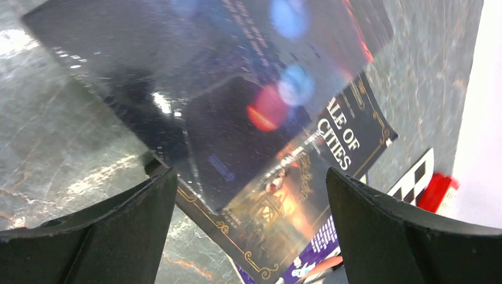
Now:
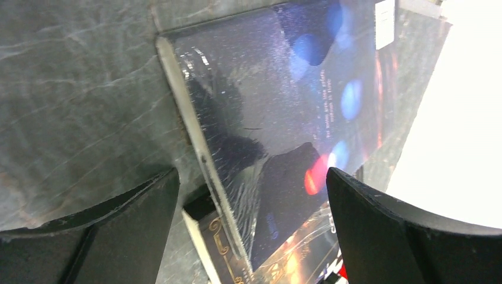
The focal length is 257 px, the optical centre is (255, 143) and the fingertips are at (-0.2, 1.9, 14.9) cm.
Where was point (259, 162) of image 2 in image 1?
[174, 109]
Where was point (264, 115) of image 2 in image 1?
[159, 62]
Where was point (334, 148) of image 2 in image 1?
[284, 76]
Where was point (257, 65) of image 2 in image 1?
[128, 16]
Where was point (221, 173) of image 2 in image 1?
[131, 127]
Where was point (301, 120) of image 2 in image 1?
[215, 56]
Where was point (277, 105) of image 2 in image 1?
[172, 49]
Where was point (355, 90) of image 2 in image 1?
[292, 2]
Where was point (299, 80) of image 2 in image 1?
[193, 14]
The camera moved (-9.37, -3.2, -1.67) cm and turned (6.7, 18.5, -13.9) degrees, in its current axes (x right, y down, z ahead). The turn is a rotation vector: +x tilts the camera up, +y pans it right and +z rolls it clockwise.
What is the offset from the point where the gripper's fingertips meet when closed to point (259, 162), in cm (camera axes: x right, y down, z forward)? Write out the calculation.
Match in image 1: (174, 109)
Lens distortion: small
Without the rotation = (174, 109) rotated by (-6.7, -18.5, 13.9) degrees = (81, 104)
Parallax in x = 81 - 259 = -178 px
Pixels from centre = 81 - 255 = -174 px
Depth = (focal length × move right - pixels from centre × move ahead) / parallax = (257 × (-9.37) - (-174) × (-1.67)) / (-178) = (-2408.09 - 290.58) / (-178) = -2698.67 / (-178) = 15.2 cm
Right of the camera = (x - centre x) × depth / focal length = (259 - 255) × 15.2 / 257 = 0.2 cm
Down from the camera = (y - centre y) × depth / focal length = (162 - 143) × 15.2 / 257 = 1.1 cm
Offset = (right, down, depth) - fingertips = (0.2, 1.1, 15.2) - (-0.2, 1.9, 14.9) = (0.4, -0.8, 0.3) cm
Would the fingertips close on that exact spot? maybe
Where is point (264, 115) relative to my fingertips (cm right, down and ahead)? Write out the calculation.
Match in image 1: (159, 62)
Lens distortion: small
Without the rotation = (159, 62) rotated by (-6.7, -18.5, 13.9) degrees = (79, 48)
Parallax in x = 79 - 264 = -185 px
Pixels from centre = 79 - 255 = -176 px
Depth = (focal length × move right - pixels from centre × move ahead) / parallax = (257 × (-9.37) - (-176) × (-1.67)) / (-185) = (-2408.09 - 293.92) / (-185) = -2702.01 / (-185) = 14.6 cm
Right of the camera = (x - centre x) × depth / focal length = (264 - 255) × 14.6 / 257 = 0.5 cm
Down from the camera = (y - centre y) × depth / focal length = (115 - 143) × 14.6 / 257 = -1.6 cm
Offset = (right, down, depth) - fingertips = (0.5, -1.6, 14.6) - (-0.2, 1.9, 14.9) = (0.7, -3.5, -0.3) cm
Would the fingertips close on that exact spot? no
